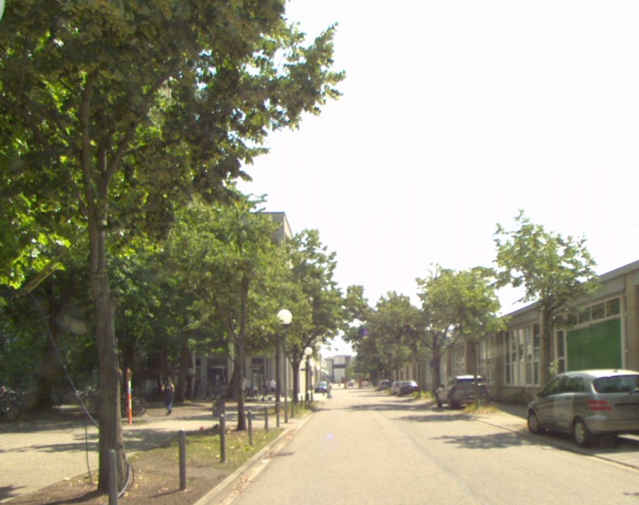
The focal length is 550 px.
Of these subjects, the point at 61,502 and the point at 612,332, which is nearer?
the point at 61,502

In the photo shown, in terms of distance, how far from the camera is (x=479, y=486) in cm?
756

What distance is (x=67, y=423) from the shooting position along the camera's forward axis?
1993cm

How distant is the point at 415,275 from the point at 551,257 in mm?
18202

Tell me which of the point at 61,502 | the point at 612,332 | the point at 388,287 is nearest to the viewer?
the point at 61,502

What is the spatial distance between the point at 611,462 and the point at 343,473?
4.76 meters

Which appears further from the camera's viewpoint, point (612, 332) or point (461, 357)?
point (461, 357)

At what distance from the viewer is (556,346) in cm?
2320

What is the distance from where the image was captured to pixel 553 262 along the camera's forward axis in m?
17.2

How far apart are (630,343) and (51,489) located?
625 inches

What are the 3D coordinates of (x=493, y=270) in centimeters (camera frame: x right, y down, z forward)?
(539, 59, 1704)

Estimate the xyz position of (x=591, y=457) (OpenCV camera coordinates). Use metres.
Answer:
(5.26, 3.88, 9.77)

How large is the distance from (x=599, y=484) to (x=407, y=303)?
25823 mm

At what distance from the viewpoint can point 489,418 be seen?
1870 centimetres

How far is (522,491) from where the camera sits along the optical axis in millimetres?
7082

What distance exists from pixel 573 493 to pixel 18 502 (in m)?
7.38

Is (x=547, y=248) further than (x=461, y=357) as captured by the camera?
No

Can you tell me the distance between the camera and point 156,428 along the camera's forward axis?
17092mm

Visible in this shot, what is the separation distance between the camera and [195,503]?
6.67 metres

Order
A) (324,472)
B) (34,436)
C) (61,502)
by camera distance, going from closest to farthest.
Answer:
1. (61,502)
2. (324,472)
3. (34,436)

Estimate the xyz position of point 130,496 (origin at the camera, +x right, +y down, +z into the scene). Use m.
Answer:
(-2.56, 3.25, 7.08)

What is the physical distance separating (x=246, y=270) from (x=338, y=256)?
20.2 m

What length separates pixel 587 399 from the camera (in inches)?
421
